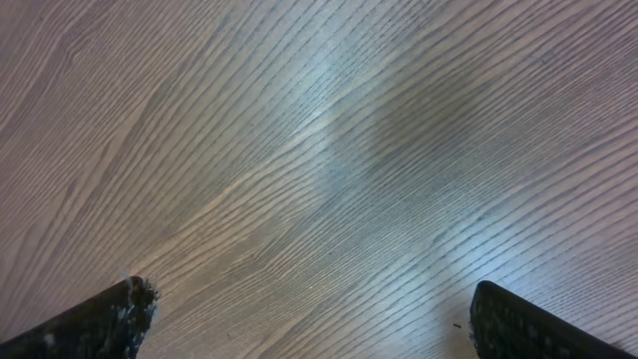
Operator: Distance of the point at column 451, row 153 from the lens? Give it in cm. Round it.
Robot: Somewhere near 29 centimetres.
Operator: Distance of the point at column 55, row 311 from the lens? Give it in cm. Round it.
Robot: Somewhere near 43 centimetres.
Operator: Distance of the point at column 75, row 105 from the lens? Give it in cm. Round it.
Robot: Somewhere near 34 centimetres.
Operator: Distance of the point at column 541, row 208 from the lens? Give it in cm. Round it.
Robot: Somewhere near 29 centimetres.
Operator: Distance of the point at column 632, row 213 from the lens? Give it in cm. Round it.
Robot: Somewhere near 28 centimetres.
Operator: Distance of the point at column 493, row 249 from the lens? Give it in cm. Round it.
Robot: Somewhere near 31 centimetres.
